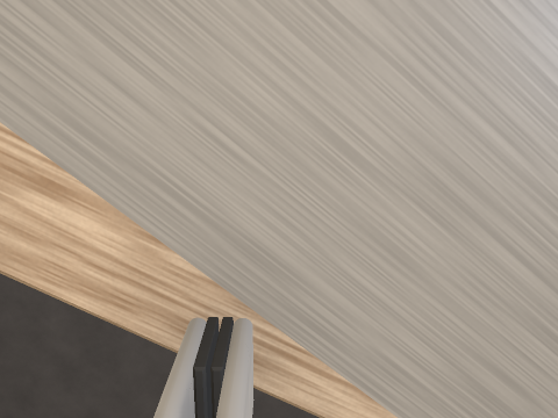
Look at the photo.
Query: Estimate the real-world distance between the spot at x=451, y=389 and the spot at x=538, y=285.
Result: About 1.2 in
Query: Not the pixel distance, the real one: how far is the spot at x=414, y=174 from the spot at x=52, y=307?
Result: About 34.2 in
Query: Measure the straight-line distance from the spot at x=205, y=223 to the spot at x=101, y=197.
Result: About 0.8 in
Query: Give me the range from the camera to the spot at x=414, y=174.
Result: About 3.7 in
Query: Say the depth of the spot at x=451, y=389.
Result: About 4.2 in
